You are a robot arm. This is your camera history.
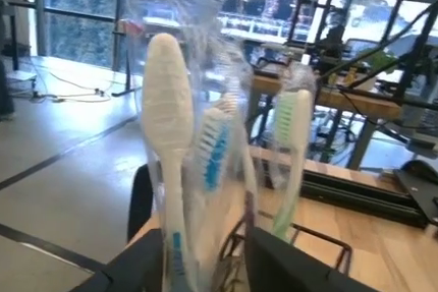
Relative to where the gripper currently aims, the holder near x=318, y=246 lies 159 millimetres to the right and 157 millimetres down.
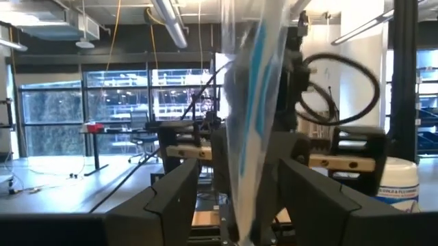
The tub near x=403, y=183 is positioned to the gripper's right.
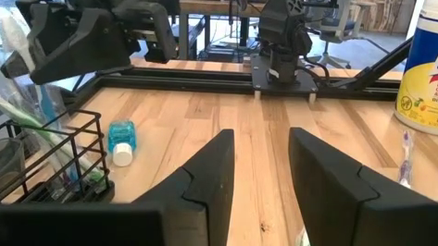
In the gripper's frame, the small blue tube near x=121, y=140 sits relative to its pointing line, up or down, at 153 millimetres down.
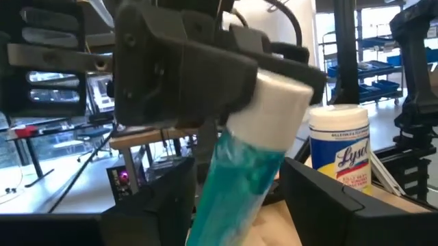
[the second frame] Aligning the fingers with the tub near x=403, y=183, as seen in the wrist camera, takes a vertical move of 161 millimetres down.
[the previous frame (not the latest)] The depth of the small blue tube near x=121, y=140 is 403 millimetres.
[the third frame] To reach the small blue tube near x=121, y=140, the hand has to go left.
